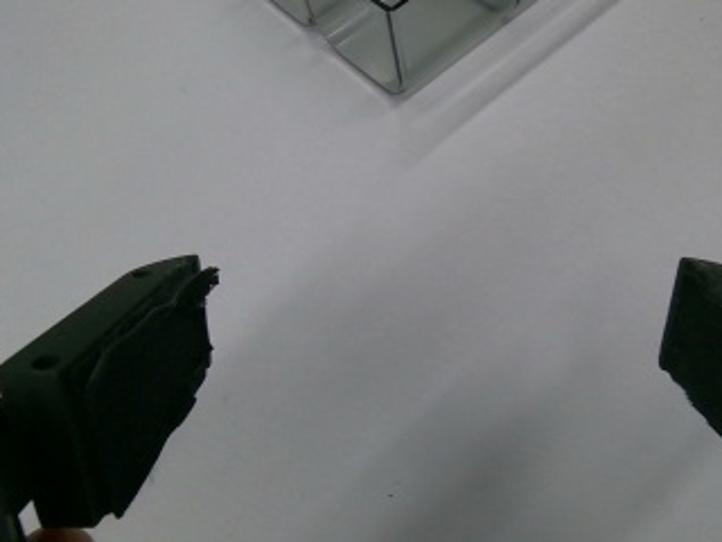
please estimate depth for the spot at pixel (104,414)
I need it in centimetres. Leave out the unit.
6.5
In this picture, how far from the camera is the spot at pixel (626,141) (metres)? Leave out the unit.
0.166
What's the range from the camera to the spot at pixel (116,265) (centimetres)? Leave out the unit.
19.0
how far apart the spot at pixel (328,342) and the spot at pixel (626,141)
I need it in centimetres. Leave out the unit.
12.5
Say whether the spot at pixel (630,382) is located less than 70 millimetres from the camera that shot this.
no
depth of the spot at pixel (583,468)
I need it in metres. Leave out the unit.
0.128
